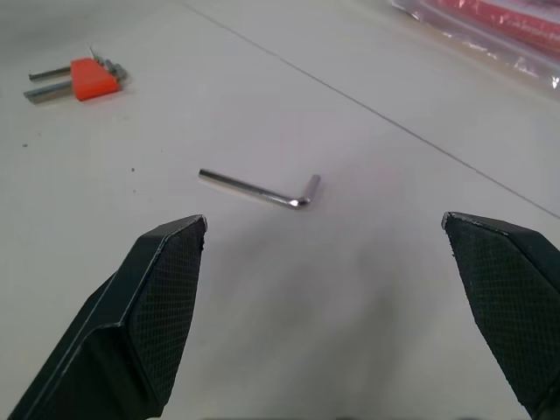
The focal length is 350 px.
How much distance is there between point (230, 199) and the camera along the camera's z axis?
19.2cm

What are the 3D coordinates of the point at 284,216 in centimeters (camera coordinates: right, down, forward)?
(0.5, 0.4, 18.7)

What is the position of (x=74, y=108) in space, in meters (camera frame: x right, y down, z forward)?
(-0.137, -0.069, 0.232)

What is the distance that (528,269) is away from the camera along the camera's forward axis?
0.222ft

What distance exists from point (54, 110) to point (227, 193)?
139 millimetres

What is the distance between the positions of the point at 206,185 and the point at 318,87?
5.41 inches

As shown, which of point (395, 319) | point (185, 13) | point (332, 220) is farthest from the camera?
point (185, 13)

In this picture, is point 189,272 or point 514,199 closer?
point 189,272

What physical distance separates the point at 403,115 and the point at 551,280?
0.22 m

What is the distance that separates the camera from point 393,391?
127 millimetres

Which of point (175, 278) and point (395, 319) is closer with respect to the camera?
point (175, 278)

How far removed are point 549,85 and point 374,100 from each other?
6.09 inches

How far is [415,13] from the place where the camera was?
0.33 metres

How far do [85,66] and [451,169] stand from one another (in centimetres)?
27.1

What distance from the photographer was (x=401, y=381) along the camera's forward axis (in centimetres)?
12.9

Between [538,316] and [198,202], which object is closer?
[538,316]

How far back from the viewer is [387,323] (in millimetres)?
141

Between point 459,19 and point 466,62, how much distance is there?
39 millimetres

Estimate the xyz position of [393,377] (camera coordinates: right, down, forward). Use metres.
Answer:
(0.045, 0.064, 0.130)

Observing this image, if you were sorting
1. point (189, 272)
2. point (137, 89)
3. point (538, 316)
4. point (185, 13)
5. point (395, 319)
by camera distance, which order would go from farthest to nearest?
point (185, 13) → point (137, 89) → point (395, 319) → point (189, 272) → point (538, 316)

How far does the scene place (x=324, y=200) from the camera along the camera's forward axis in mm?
196

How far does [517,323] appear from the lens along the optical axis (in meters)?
0.07

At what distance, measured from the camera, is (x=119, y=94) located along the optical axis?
0.24m
